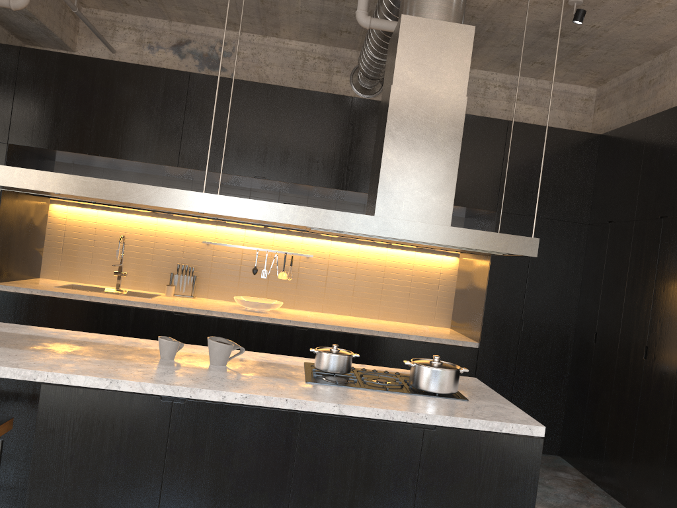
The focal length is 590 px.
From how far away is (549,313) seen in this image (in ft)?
17.8

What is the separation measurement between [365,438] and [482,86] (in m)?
4.91

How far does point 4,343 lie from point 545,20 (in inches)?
184

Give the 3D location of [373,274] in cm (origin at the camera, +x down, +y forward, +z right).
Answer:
(22, 633, 37)

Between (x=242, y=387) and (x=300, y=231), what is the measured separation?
11.6 ft

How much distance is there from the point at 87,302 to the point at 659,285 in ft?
15.2

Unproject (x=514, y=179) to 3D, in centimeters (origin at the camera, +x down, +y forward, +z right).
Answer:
(-69, 540, 162)

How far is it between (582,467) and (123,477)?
159 inches

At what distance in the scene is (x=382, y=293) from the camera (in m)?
6.34

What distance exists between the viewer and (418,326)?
619 centimetres

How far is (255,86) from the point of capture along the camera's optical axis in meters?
5.22

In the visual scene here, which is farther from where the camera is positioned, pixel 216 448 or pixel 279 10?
pixel 279 10

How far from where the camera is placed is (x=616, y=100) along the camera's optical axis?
238 inches

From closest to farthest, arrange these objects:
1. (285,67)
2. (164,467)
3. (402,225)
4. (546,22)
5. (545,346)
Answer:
(164,467) < (402,225) < (546,22) < (545,346) < (285,67)

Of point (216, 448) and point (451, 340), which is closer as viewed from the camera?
point (216, 448)

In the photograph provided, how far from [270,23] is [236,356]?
388cm

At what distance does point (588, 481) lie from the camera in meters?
4.85

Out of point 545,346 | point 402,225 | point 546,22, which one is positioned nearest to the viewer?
point 402,225

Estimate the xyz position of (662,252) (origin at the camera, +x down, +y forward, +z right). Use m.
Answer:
(-0.01, 4.33, 2.39)

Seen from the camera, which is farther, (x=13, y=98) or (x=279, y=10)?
(x=279, y=10)

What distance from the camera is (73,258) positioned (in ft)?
20.0

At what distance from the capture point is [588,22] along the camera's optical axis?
194 inches

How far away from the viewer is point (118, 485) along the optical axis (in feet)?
8.08
